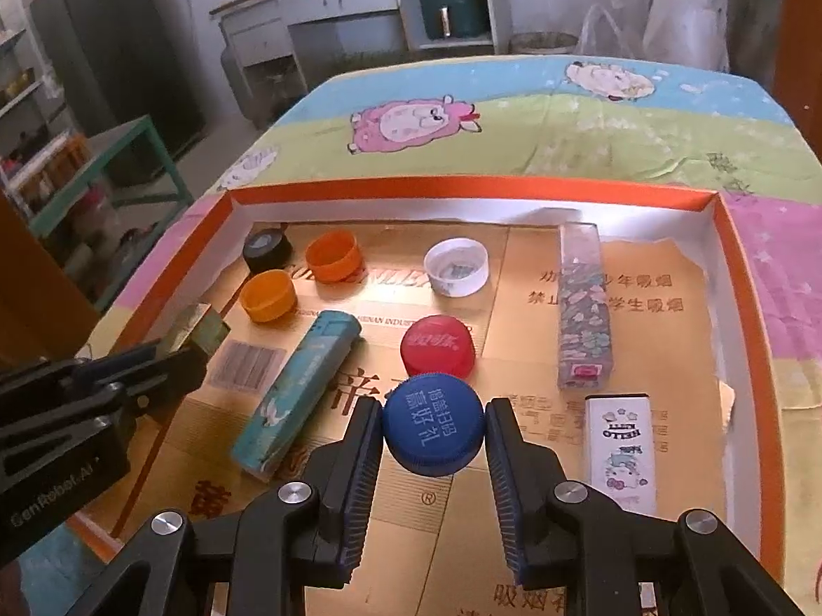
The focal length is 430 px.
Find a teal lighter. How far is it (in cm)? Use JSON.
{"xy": [298, 404], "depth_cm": 16.6}
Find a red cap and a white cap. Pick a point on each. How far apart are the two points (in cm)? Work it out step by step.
Red cap: pixel (439, 345), depth ≈ 17.0 cm
White cap: pixel (457, 267), depth ≈ 20.6 cm
Offset in the image plane ≈ 3.5 cm
Depth offset = 20.6 − 17.0 = 3.6 cm
Straight-line distance = √(offset in the image plane² + depth offset²) = √(3.5² + 3.6²) = 5.0 cm
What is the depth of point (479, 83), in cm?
39.0
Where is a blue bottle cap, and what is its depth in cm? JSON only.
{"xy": [433, 426], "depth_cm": 11.3}
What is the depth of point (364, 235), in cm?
25.0
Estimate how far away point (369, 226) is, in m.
0.254
